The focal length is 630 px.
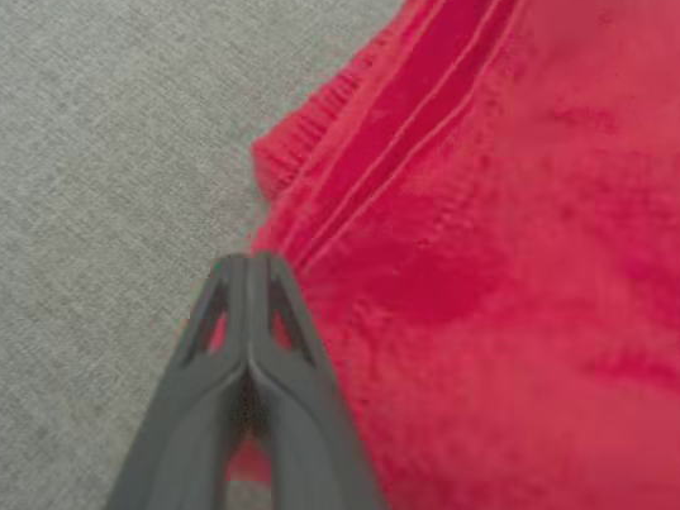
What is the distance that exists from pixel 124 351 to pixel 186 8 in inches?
4.34

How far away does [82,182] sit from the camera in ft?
0.52

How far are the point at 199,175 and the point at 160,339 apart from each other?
0.149ft

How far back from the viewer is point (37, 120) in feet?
0.54

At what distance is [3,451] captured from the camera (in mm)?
129

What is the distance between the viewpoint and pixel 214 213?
0.16 m

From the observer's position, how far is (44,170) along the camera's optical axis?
15.8cm

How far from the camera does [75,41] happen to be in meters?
0.18

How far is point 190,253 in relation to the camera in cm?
15.1

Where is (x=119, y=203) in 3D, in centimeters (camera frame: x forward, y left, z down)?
(15.6, 5.7, -1.4)

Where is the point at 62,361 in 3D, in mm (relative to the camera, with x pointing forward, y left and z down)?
(138, 64, 25)

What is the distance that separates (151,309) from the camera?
0.14 m

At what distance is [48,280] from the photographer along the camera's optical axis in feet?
0.48

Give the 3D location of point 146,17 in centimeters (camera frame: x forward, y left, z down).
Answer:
(18.5, 5.9, -7.3)

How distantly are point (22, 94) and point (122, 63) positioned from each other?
0.03 m
